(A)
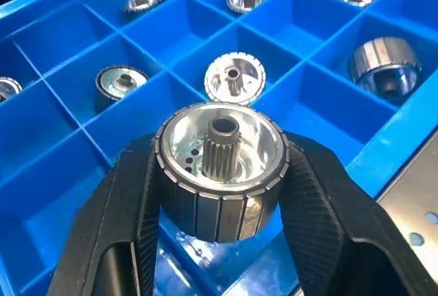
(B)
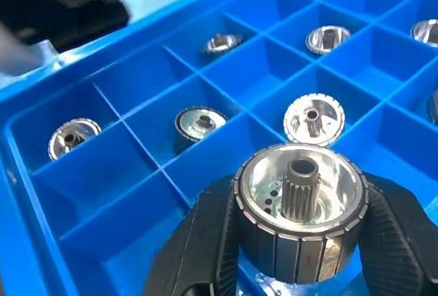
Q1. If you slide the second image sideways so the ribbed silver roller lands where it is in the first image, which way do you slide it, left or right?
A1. left

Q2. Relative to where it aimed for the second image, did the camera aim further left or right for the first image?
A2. right

